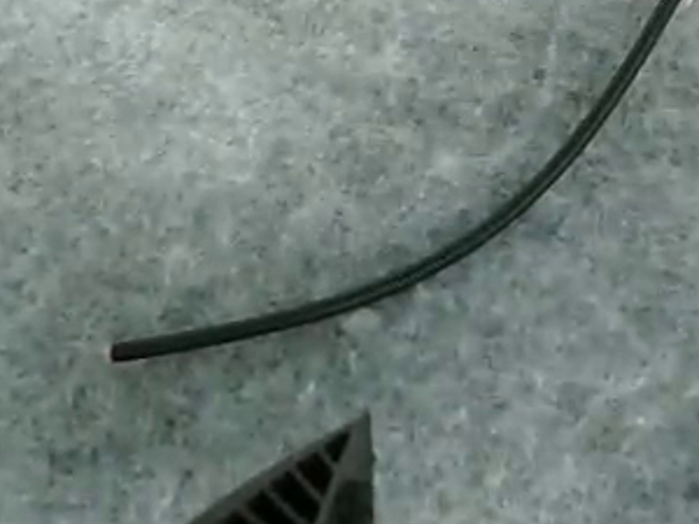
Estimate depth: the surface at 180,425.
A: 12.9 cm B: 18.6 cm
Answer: B
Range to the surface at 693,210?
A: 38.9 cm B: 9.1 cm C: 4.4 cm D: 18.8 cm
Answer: D
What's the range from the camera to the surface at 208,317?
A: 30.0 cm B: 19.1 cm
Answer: B
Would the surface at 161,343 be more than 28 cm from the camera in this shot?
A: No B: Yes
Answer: A
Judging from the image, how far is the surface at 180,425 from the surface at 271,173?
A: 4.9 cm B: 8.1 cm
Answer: A
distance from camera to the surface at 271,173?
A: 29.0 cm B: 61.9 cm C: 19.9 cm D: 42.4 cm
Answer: C
